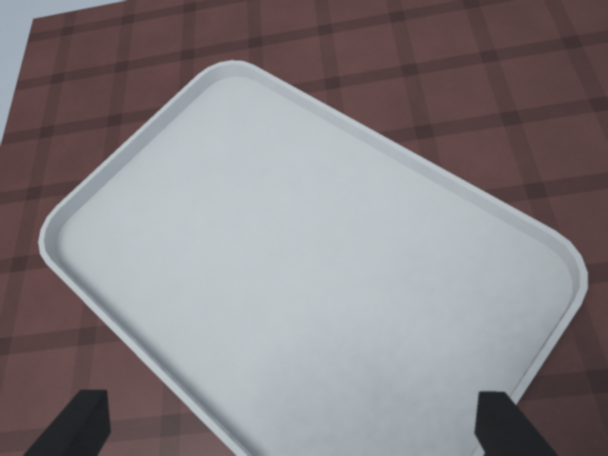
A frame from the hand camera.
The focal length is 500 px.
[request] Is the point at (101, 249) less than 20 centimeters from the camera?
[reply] Nope.
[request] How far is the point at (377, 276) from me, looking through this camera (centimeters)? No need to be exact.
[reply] Around 23 centimeters.
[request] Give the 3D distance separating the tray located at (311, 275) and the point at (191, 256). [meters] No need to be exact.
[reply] Around 0.06 meters.
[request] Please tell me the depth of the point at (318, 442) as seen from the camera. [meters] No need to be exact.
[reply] Around 0.20 meters.
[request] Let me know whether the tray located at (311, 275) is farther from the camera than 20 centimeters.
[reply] Yep.
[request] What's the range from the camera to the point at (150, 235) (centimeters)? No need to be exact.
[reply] Around 26 centimeters.
